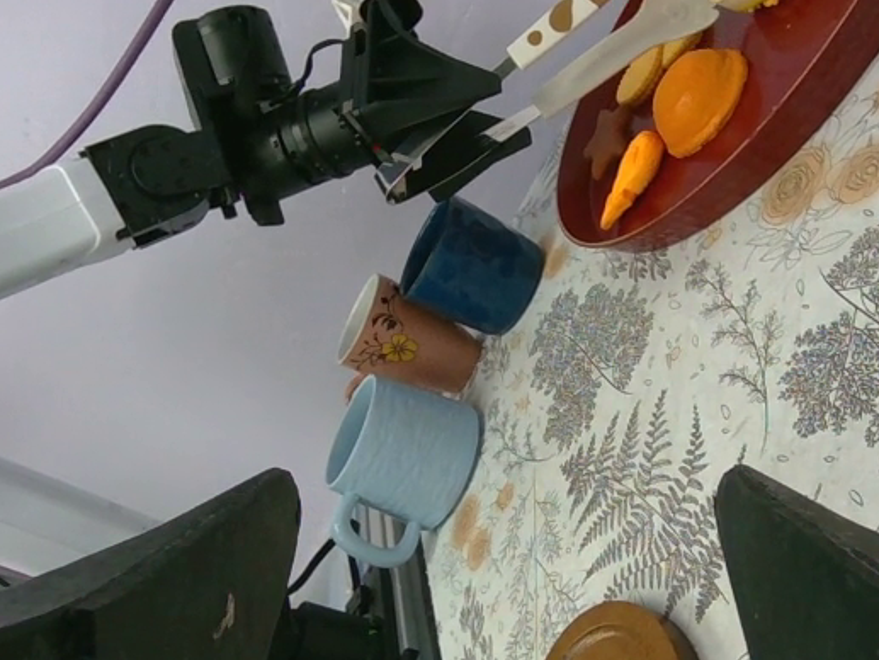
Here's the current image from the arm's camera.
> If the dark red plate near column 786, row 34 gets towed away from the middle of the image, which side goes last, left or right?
Left
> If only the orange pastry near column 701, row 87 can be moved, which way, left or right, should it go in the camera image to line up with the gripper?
Left
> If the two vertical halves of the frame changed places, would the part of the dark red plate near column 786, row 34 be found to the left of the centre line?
Yes
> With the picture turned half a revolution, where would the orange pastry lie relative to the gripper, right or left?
Left
